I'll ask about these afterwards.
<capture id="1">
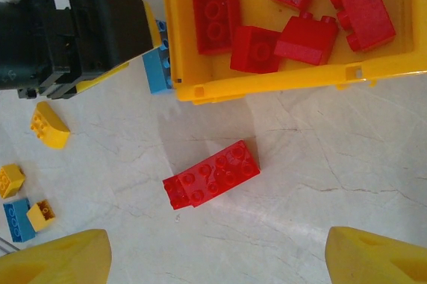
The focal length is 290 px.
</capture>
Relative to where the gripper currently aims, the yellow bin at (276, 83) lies 33mm right and 26mm up.
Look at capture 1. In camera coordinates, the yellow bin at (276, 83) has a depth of 160mm.
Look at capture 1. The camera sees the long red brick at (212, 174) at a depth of 244mm.
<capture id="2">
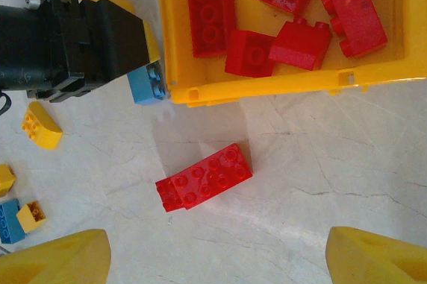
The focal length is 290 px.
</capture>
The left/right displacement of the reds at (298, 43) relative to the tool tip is 55mm right.
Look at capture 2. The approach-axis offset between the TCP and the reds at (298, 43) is 135mm.
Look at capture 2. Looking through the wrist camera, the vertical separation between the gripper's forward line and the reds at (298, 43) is 40mm up.
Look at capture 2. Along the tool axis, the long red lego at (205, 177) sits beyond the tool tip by 135mm.
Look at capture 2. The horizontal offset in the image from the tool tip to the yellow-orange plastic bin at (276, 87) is 33mm right.
